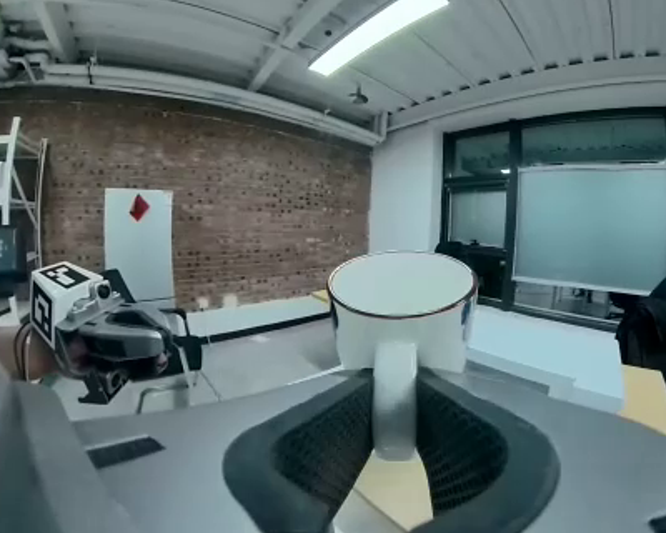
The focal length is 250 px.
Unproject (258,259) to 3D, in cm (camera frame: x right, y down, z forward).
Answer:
(-88.5, -8.4, 306.3)

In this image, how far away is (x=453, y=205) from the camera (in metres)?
2.98

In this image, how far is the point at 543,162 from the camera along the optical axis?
1976mm

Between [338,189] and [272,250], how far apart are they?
1.27 metres

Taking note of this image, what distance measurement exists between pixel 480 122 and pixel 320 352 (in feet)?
10.60

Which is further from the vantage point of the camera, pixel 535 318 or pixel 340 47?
pixel 535 318

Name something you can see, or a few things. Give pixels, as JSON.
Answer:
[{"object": "handle", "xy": [392, 400]}, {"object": "cup", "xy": [403, 305]}]

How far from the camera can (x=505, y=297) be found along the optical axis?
8.121ft

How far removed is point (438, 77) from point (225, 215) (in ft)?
9.07

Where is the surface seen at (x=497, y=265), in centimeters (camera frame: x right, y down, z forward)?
(191.1, 1.6, 254.8)

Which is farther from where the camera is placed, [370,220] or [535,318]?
[370,220]

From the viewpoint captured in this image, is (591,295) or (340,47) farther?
(591,295)

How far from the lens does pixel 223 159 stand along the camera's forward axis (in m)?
2.65

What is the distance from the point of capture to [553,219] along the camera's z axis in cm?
194.4

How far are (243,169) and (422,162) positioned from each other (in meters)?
2.19

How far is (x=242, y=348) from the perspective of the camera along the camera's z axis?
2688 millimetres

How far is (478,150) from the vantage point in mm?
2611

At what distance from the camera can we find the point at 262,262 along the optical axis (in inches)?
121.80
